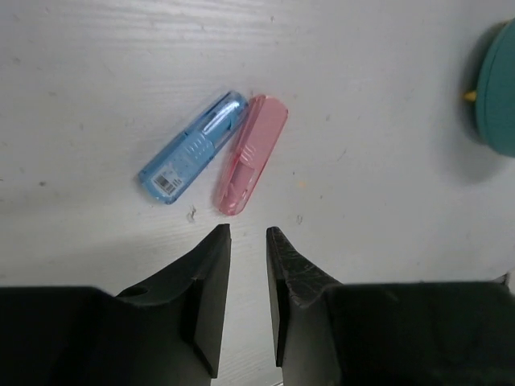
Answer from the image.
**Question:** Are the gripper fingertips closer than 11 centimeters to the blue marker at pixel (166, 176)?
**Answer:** Yes

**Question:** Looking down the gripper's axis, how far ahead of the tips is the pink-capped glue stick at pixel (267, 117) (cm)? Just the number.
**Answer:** 9.5

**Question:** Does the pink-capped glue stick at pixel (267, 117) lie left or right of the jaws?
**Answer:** right

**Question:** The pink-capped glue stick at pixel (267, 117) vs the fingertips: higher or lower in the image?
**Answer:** Higher

